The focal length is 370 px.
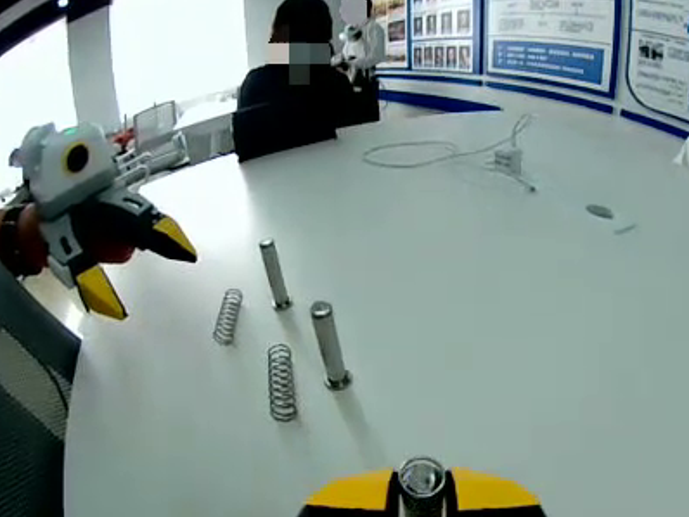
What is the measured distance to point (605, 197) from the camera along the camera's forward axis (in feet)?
1.35

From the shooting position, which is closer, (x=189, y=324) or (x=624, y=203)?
(x=189, y=324)

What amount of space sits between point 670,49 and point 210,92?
450.0 centimetres

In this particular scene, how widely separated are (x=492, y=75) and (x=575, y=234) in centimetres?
278.0

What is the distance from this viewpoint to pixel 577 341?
0.675ft

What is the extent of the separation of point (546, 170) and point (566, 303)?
0.36m

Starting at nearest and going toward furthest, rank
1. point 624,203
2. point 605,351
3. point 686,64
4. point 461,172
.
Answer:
point 605,351, point 624,203, point 461,172, point 686,64

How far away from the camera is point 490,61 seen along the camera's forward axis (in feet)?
8.10

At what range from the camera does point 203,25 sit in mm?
3572

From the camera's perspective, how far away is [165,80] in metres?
3.71

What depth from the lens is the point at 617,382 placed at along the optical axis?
0.17m

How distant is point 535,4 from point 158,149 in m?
3.34

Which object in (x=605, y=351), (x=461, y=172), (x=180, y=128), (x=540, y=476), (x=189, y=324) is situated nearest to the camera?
(x=540, y=476)

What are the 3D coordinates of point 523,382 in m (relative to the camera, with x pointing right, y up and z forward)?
(0.104, -0.073, 0.187)

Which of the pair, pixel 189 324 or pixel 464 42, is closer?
pixel 189 324

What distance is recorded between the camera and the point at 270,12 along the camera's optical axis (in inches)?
150.00

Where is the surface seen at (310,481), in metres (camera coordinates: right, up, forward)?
(-0.022, -0.109, 0.158)

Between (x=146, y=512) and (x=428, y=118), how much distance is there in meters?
1.01

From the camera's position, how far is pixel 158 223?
0.26 meters

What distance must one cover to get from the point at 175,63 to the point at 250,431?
15.631ft

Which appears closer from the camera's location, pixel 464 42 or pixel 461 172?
pixel 461 172

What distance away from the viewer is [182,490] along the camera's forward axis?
15.8 cm

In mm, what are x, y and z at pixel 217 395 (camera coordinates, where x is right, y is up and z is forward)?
(-86, -85, 216)
